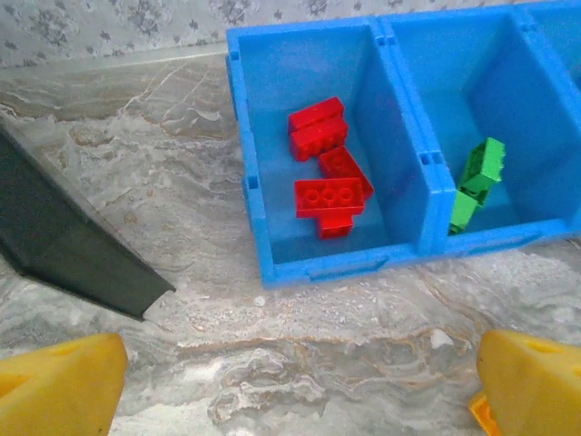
Prompt: Is the green studded plastic brick located at (467, 204) closer to the image's right edge than to its left edge?
Response: yes

Prompt: Which half of the frame is the better place to drop a tool that must not touch the part of the blue plastic tray located at (428, 84), right or left?
Response: left

